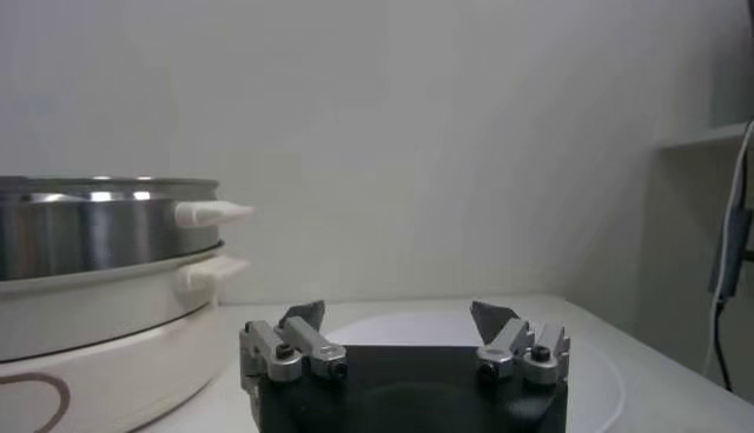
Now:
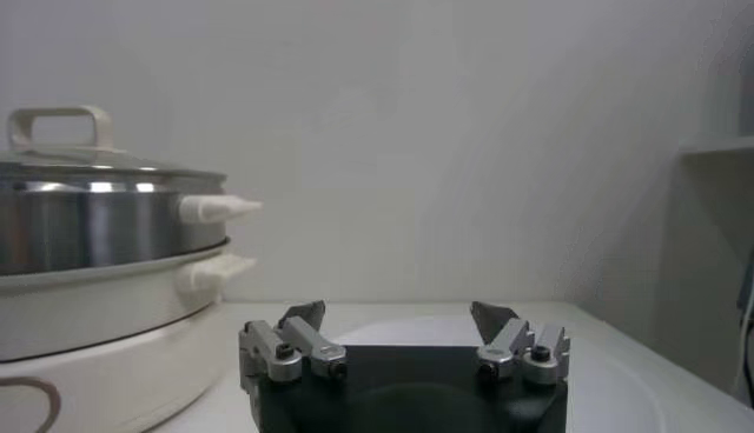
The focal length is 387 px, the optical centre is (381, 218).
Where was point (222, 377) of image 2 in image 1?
[221, 371]
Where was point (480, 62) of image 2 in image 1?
[461, 65]
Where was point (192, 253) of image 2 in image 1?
[187, 256]
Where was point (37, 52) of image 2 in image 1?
[32, 66]
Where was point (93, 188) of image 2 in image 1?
[93, 198]
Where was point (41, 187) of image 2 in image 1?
[45, 198]
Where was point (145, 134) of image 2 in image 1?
[139, 143]
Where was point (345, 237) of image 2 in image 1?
[337, 236]
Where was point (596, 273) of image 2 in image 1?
[580, 265]
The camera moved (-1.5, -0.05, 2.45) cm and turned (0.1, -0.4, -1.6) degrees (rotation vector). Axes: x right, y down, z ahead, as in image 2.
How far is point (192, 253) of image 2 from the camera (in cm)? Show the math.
Same point in image 1: (187, 256)
Lens distortion: small
Corrected for the turn = (187, 256) rotated by (-0.1, 0.4, 1.6) degrees = (189, 251)
Disparity in x = 189 - 192 = -3 px, too small to triangulate
Depth by eye ≈ 37.7 cm
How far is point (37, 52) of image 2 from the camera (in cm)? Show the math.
Same point in image 1: (32, 66)
Lens distortion: small
Corrected for the turn = (32, 66) rotated by (-0.1, 0.4, 1.6) degrees = (41, 58)
Disparity in y = 58 - 52 = 6 px, too small to triangulate
Depth by eye ≈ 66.4 cm
